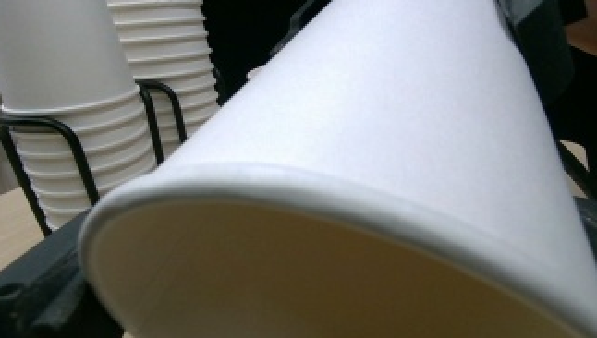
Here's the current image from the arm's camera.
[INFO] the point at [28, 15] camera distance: 226 millimeters
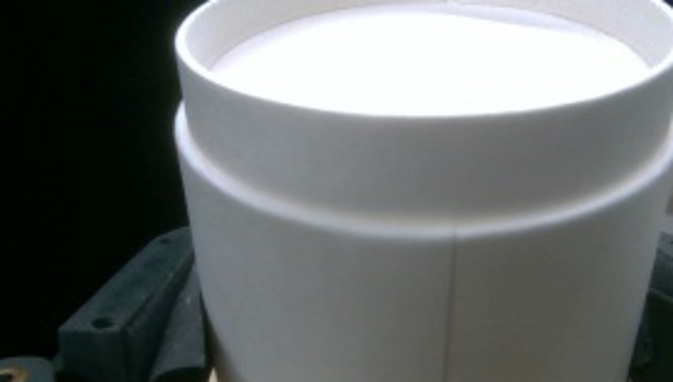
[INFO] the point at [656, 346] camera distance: 80 millimeters
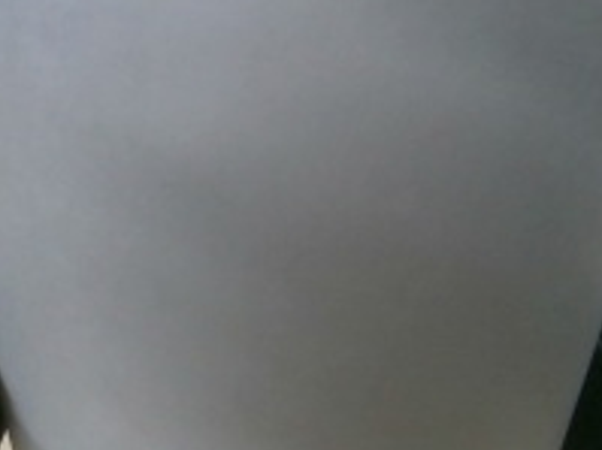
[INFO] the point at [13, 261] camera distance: 54 millimeters
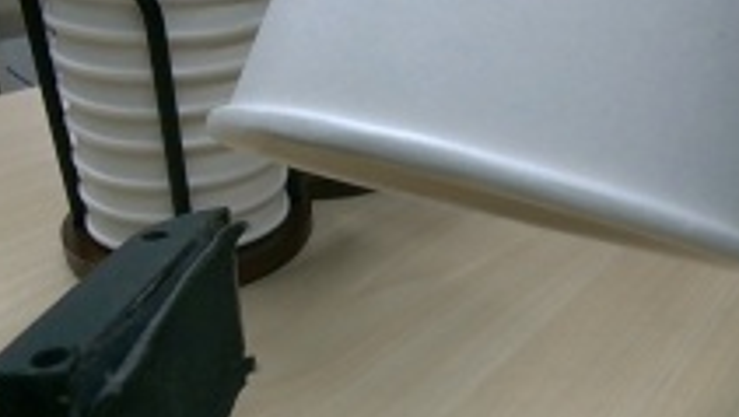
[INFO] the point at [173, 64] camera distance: 261 millimeters
